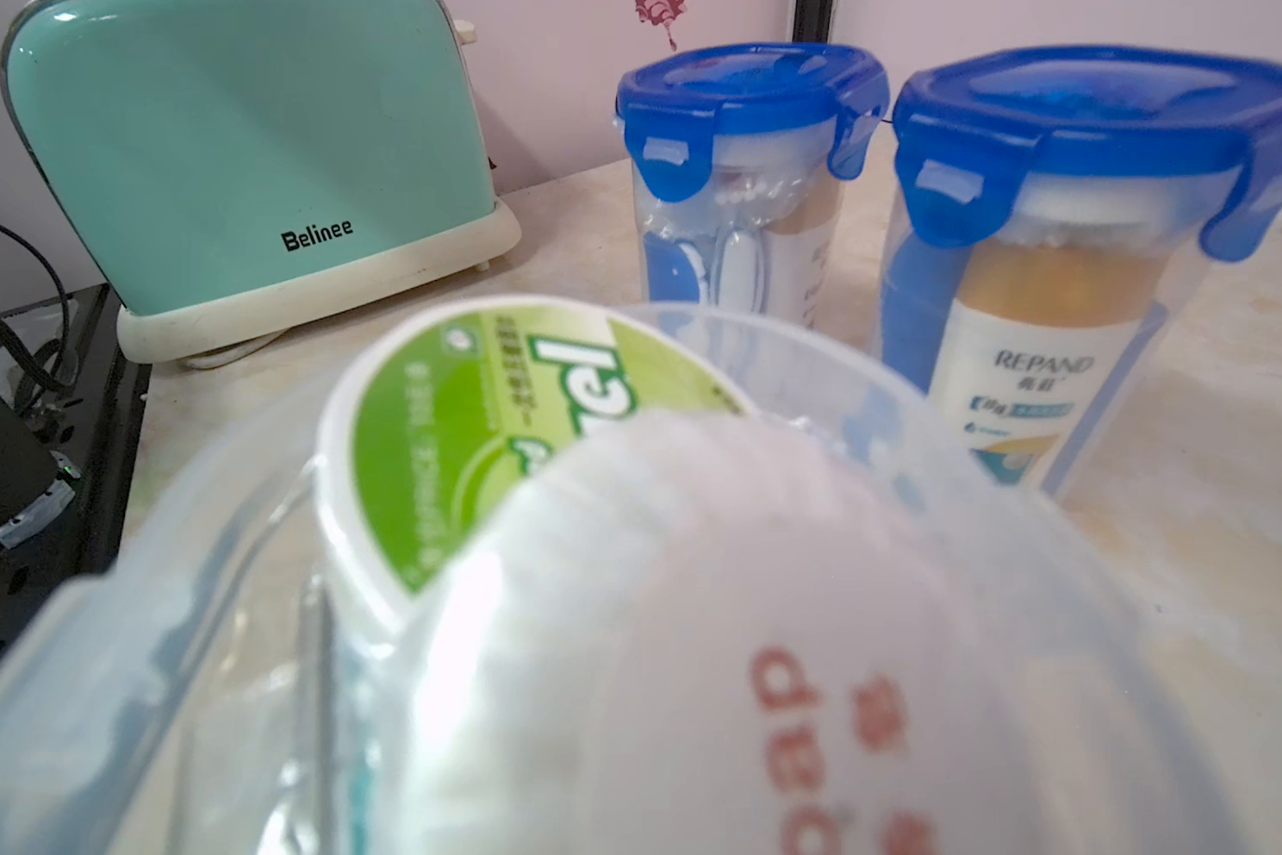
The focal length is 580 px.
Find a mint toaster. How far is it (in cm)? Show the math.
Position in the image: (244, 112)
Edge pixels: (54, 195), (462, 66)
Span in the image = √((462 - 54)² + (195 - 66)²) = 428 px
Physical span ≈ 24.3 cm
Depth = focal length × physical span / span in the image = 580 × 24.3 / 428 = 32.9 cm
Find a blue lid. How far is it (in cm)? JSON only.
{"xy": [1117, 112], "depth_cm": 13.1}
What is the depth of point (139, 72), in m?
0.31
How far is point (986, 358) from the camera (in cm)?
16.3
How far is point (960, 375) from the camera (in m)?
0.17
